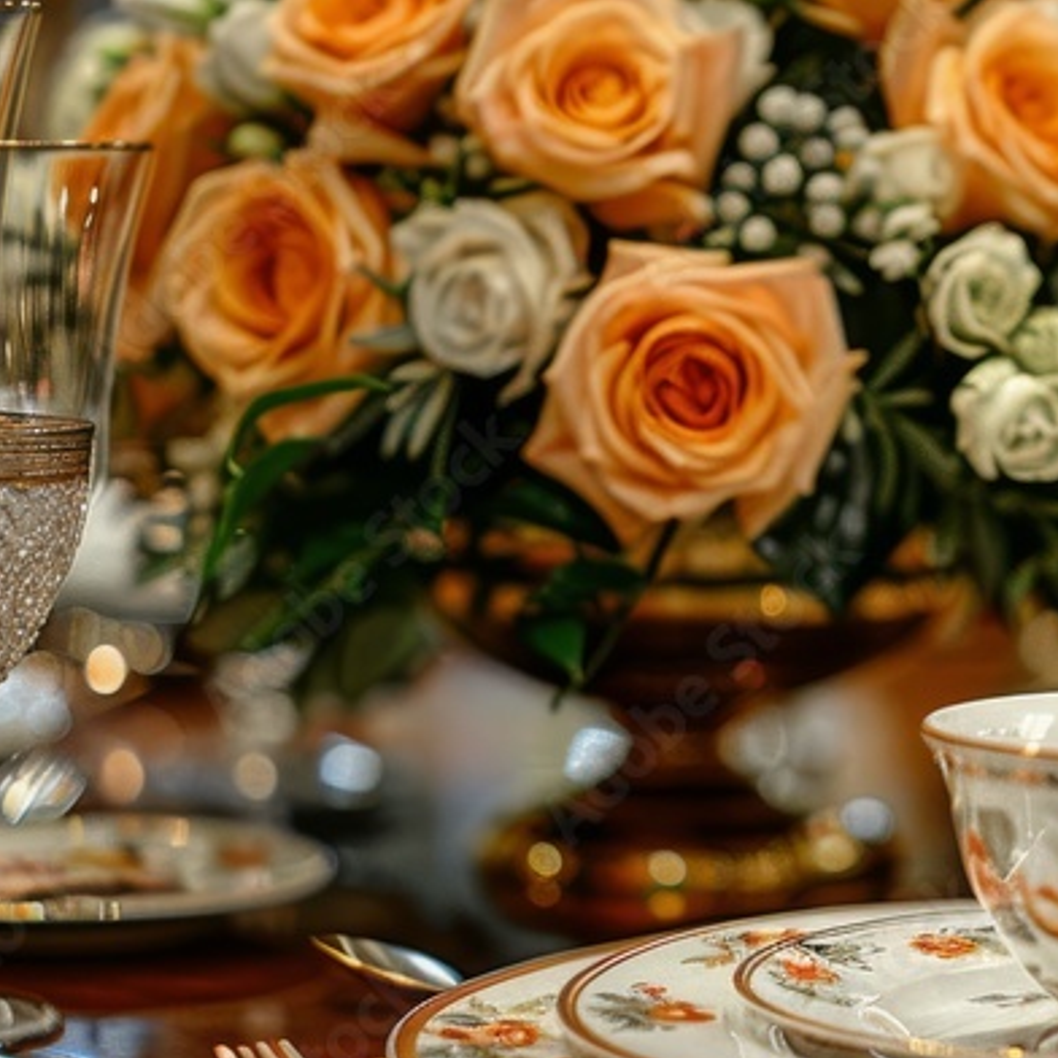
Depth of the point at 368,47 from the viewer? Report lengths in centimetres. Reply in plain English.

Depth: 109.2 cm.

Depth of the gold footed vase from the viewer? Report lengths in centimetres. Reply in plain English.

Depth: 114.1 cm.

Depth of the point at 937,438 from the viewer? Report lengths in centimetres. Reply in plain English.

Depth: 110.4 cm.

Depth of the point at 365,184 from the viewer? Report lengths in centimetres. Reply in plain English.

Depth: 111.2 cm.

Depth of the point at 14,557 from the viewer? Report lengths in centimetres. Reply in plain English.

Depth: 89.4 cm.

